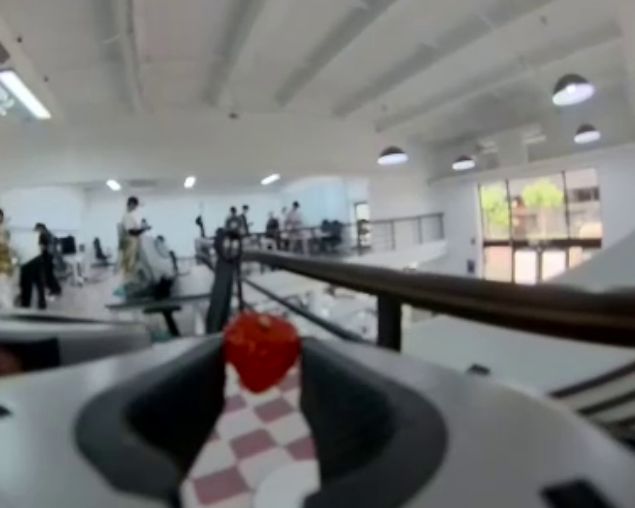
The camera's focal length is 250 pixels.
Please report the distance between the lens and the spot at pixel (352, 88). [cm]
439.9 cm.
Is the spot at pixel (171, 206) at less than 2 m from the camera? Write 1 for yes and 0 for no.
0
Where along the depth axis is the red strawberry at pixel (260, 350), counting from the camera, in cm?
10.2 cm.
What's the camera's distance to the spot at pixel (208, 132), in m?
4.040 m.
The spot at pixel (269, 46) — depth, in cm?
292.0 cm.
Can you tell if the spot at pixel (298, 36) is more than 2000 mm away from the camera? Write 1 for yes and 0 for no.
1
